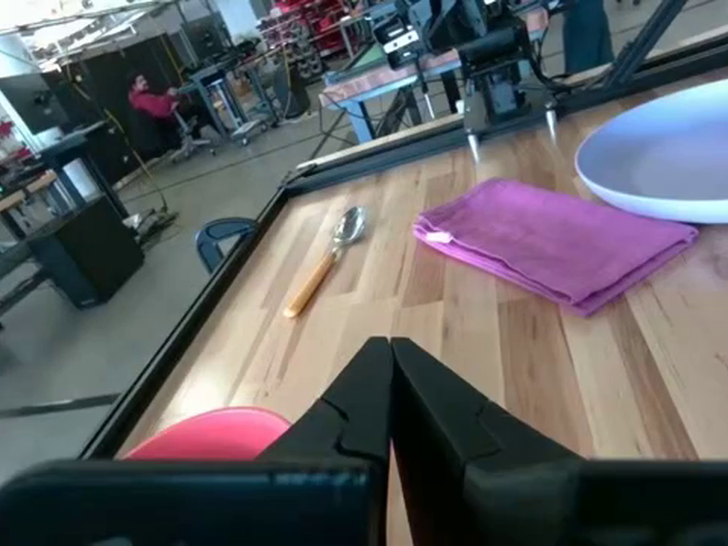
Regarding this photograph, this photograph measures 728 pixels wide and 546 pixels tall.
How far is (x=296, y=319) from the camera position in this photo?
488mm

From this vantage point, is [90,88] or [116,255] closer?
[116,255]

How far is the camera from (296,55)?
5.00m

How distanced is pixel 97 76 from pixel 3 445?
3606 mm

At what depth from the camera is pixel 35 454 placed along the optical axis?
2052 millimetres

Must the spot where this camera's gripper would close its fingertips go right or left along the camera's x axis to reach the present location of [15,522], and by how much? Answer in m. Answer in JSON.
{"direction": "left", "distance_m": 0.032}

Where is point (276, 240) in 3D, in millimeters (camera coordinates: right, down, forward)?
(-122, -45, 684)

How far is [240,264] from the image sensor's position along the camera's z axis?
655mm

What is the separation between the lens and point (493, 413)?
2.77 inches

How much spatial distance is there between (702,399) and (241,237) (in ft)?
1.89

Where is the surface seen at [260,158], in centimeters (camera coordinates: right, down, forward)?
(-100.7, -110.5, 473.0)

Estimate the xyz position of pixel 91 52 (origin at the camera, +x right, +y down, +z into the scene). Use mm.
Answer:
(-2561, -2075, 4531)

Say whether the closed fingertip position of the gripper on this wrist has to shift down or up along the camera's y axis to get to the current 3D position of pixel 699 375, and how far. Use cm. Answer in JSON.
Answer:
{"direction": "down", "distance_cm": 3.7}

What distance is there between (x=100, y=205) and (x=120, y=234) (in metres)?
0.24

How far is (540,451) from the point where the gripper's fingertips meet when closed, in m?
0.05

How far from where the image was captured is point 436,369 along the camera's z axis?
0.09 meters

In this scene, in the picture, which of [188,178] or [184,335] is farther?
[188,178]

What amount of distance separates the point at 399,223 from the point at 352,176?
233 millimetres

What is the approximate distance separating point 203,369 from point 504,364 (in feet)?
0.94

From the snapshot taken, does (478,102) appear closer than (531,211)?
No

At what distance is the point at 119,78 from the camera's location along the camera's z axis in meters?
4.71

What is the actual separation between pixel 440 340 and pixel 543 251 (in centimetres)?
11.9

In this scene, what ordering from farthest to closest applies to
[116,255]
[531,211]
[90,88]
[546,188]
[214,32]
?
[214,32] → [90,88] → [116,255] → [546,188] → [531,211]

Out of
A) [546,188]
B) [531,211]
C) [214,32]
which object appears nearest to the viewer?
[531,211]

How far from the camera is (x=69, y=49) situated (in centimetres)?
447.7

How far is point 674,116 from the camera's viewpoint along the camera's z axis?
512 millimetres

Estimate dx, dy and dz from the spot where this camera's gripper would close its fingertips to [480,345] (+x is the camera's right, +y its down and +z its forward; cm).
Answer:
(7.7, 3.3, 25.1)
